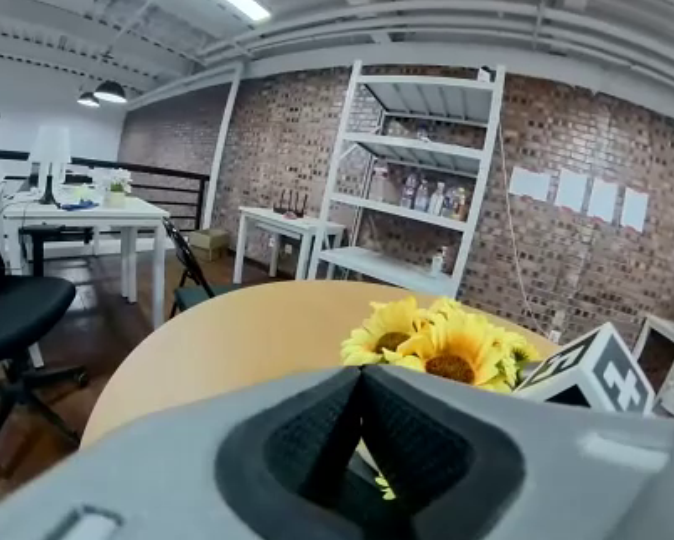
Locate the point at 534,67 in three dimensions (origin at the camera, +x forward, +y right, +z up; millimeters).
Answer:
(1306, 1558, 1616)

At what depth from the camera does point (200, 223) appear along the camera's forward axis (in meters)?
3.316

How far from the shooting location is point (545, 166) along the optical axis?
144.1 cm

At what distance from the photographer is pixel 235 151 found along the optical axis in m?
2.962

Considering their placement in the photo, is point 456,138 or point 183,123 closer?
point 456,138

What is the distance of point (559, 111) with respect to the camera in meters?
1.297

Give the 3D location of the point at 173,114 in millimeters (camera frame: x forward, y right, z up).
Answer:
(3667, -2980, 2683)

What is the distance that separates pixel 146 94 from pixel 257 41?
131.81 inches

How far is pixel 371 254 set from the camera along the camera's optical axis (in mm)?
2065

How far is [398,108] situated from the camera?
6.125 ft

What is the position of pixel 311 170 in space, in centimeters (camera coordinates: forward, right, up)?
(248.5, -28.0, 102.4)

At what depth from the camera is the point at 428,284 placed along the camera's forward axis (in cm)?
151.8

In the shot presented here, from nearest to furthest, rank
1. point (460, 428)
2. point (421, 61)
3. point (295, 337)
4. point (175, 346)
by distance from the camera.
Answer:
1. point (460, 428)
2. point (175, 346)
3. point (295, 337)
4. point (421, 61)

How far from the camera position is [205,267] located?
8.619ft

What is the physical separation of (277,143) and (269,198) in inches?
25.20

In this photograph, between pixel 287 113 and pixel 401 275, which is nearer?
pixel 401 275

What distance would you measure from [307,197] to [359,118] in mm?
943

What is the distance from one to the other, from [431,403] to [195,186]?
13.025 ft

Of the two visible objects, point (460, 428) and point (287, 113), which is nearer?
point (460, 428)

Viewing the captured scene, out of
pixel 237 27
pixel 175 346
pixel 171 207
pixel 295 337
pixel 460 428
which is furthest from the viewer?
pixel 171 207

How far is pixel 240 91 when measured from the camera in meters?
2.829

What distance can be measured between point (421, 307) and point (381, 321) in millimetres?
541

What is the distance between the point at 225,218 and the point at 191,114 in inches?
78.98
